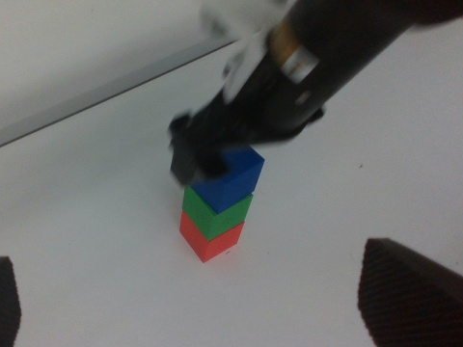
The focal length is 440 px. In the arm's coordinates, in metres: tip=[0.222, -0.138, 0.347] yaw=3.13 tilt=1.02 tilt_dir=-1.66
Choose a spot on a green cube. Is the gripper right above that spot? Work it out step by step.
Green cube: at (212, 222)
Going straight down, the gripper lands: below the picture
Gap right in the picture ≈ 0.066 m
Gap up in the picture ≈ 0.173 m
Picture right, in the arm's axes = (cos(yaw), sin(yaw)) = (cos(3.13), sin(3.13)) = (-1.000, 0.012)
Picture up, in the arm's axes = (-sin(yaw), cos(yaw)) = (-0.012, -1.000)
Move = gap right × picture right + gap up × picture up = 0.066 × (-1.000, 0.012) + 0.173 × (-0.012, -1.000) = (-0.068, -0.172) m
Target = tip + move = (0.222, -0.138) + (-0.068, -0.172) = (0.154, -0.310) m
Length of the move = √((-0.068)² + (-0.172)²) = 0.185 m
Lined up (within 0.02 m)? 0.185 ≥ 0.02, so no
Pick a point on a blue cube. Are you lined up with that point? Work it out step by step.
Blue cube: at (223, 191)
Going straight down, the gripper lands: below the picture
Gap right in the picture ≈ 0.067 m
Gap up in the picture ≈ 0.176 m
Picture right, in the arm's axes = (cos(yaw), sin(yaw)) = (cos(3.13), sin(3.13)) = (-1.000, 0.012)
Picture up, in the arm's axes = (-sin(yaw), cos(yaw)) = (-0.012, -1.000)
Move = gap right × picture right + gap up × picture up = 0.067 × (-1.000, 0.012) + 0.176 × (-0.012, -1.000) = (-0.069, -0.175) m
Target = tip + move = (0.222, -0.138) + (-0.069, -0.175) = (0.153, -0.313) m
Length of the move = √((-0.069)² + (-0.175)²) = 0.188 m
Lined up (within 0.02 m)? 0.188 ≥ 0.02, so no
